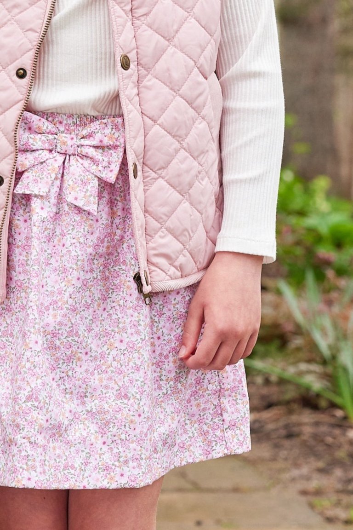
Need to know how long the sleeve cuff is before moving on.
The span of the sleeve cuff along its longest direction is 0.07 m.
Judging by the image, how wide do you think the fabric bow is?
Width-wise, the fabric bow comes in at 0.13 m.
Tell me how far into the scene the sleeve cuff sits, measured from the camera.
Relative to the camera, the sleeve cuff sits at a depth of 1.40 m.
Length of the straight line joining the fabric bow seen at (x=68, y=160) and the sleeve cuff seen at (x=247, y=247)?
The fabric bow seen at (x=68, y=160) and the sleeve cuff seen at (x=247, y=247) are 0.24 m apart.
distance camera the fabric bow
Relative to the camera, the fabric bow sits at a depth of 1.37 m.
